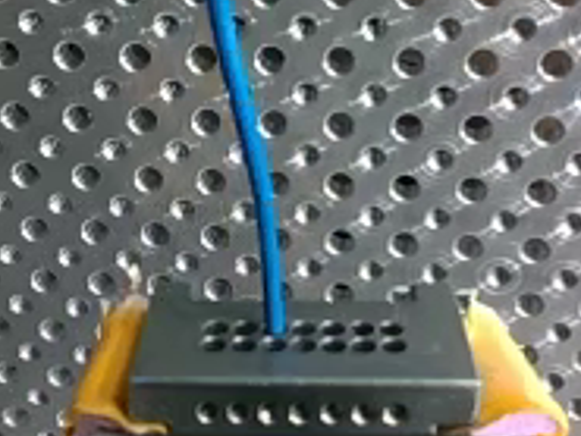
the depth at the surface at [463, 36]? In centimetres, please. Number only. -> 26.2
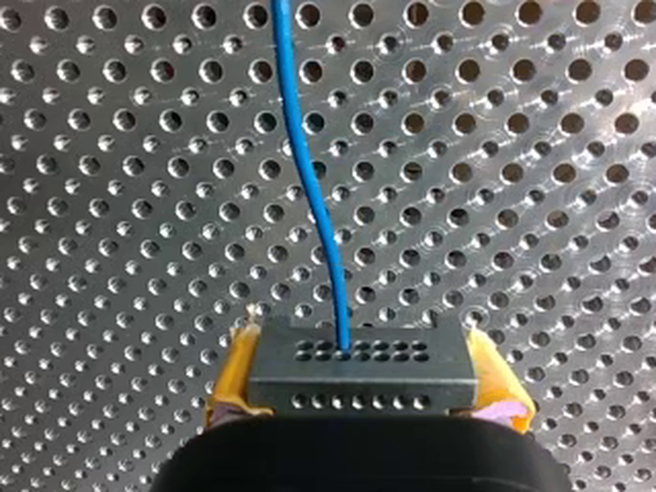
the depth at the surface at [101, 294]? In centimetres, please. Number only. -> 30.6
